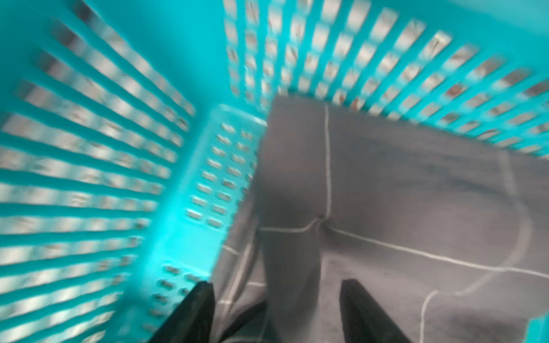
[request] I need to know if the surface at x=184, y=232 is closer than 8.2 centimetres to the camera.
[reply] No.
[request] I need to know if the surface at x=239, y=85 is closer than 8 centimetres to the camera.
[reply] No.
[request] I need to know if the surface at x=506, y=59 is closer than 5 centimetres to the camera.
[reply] No.
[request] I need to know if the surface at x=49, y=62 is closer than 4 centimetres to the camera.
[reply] No.
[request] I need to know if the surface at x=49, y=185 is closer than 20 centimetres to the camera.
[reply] Yes.
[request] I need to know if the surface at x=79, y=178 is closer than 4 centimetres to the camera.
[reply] No.
